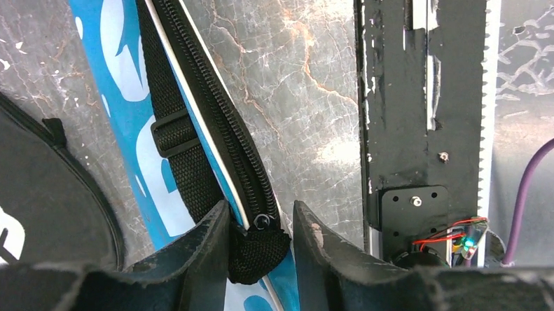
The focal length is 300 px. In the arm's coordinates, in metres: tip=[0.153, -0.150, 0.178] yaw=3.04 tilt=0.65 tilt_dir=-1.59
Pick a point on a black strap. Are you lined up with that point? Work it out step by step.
Black strap: pixel (260, 244)
Spot straight below the gripper: (262, 206)
Gap right in the picture ~ 0.000 m
Gap up in the picture ~ -0.013 m
Picture right, in the arm's axes = (cos(yaw), sin(yaw)) = (cos(3.04), sin(3.04)) = (-0.995, 0.101)
Picture up, in the arm's axes = (-sin(yaw), cos(yaw)) = (-0.101, -0.995)
Move = gap right * picture right + gap up * picture up = 0.000 * (-0.995, 0.101) + (-0.013) * (-0.101, -0.995) = (0.001, 0.013) m
Goal = tip + move = (0.153, -0.150) + (0.001, 0.013) = (0.154, -0.137) m
Length of the move = sqrt(0.001**2 + 0.013**2) = 0.013 m
Lined up (within 0.02 m)? 0.013 < 0.02, so yes
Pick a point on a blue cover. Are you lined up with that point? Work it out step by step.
Blue cover: pixel (101, 15)
Spot straight below the gripper: (262, 206)
Gap right in the picture ~ -0.115 m
Gap up in the picture ~ 0.108 m
Picture right, in the arm's axes = (cos(yaw), sin(yaw)) = (cos(3.04), sin(3.04)) = (-0.995, 0.101)
Picture up, in the arm's axes = (-sin(yaw), cos(yaw)) = (-0.101, -0.995)
Move = gap right * picture right + gap up * picture up = -0.115 * (-0.995, 0.101) + 0.108 * (-0.101, -0.995) = (0.104, -0.119) m
Goal = tip + move = (0.153, -0.150) + (0.104, -0.119) = (0.257, -0.269) m
Length of the move = sqrt(0.104**2 + (-0.119)**2) = 0.158 m
Lined up (within 0.02 m)? 0.158 >= 0.02, so no
